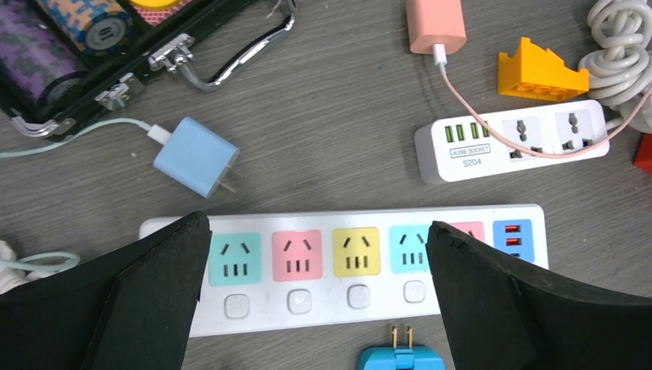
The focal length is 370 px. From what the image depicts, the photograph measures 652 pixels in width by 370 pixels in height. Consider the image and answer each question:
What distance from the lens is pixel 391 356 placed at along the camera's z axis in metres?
0.272

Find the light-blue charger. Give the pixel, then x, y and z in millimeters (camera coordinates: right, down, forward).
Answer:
[195,155], at (-89, -20, 248)

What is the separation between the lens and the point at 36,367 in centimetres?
6.1

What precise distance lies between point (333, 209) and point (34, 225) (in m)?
0.212

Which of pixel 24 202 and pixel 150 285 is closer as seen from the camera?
pixel 150 285

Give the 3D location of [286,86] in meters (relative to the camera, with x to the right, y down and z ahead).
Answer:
(-0.031, -0.078, 0.289)

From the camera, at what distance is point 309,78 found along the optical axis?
0.962 ft

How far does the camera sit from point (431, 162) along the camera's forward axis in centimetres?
28.1

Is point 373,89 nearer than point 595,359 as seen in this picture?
No

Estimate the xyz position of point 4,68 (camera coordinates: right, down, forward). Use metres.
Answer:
(-0.194, -0.070, 0.218)

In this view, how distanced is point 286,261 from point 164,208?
9.9 cm

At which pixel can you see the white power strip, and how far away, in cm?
(348, 296), 25.3 cm

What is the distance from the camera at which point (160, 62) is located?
0.793ft

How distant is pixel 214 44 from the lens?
28.2 centimetres

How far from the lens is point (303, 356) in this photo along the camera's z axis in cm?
27.5

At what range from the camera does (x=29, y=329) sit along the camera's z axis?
57 mm

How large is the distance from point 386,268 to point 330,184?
7.7 centimetres

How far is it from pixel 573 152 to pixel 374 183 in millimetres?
164

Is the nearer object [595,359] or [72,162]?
[595,359]
